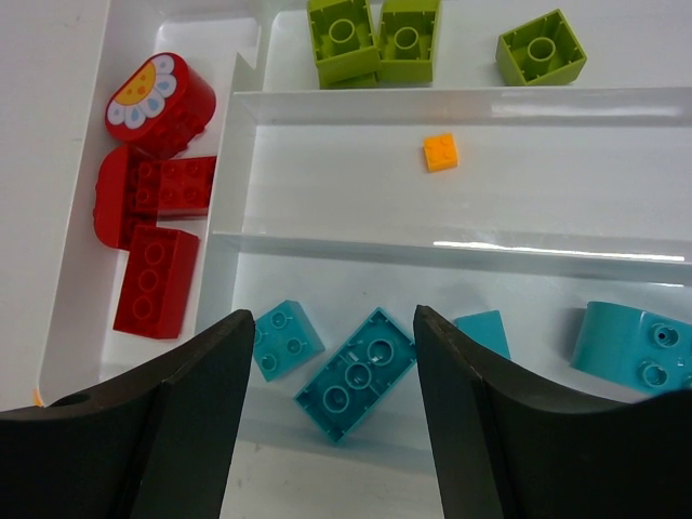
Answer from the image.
### Direction check: does moving the large teal curved brick located at (630,346) to the small square orange brick located at (440,148) mean going left or right in the image?
left

### To place the small square orange brick located at (440,148) at the large teal curved brick located at (630,346), would a person move it down or up in the picture?
down

### With the gripper fingers opening to 4 cm, is the small square orange brick located at (440,148) narrow enough to fit between them?
yes

